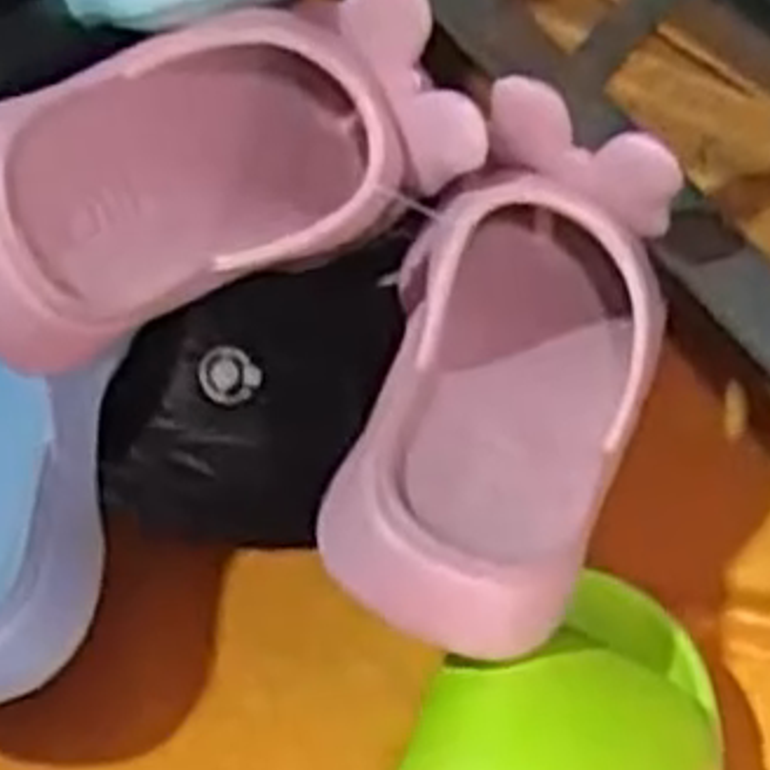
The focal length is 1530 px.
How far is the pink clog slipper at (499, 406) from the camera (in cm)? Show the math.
Edge pixels: (627, 133), (439, 649)
Actual size parallel to the image plane ≈ 19.6 cm
Size in pixels = sqrt((627 - 439)^2 + (649 - 133)^2) = 549 px
Depth = focal length * actual size / size in pixels = 1530 * 19.6 / 549 = 54.6 cm
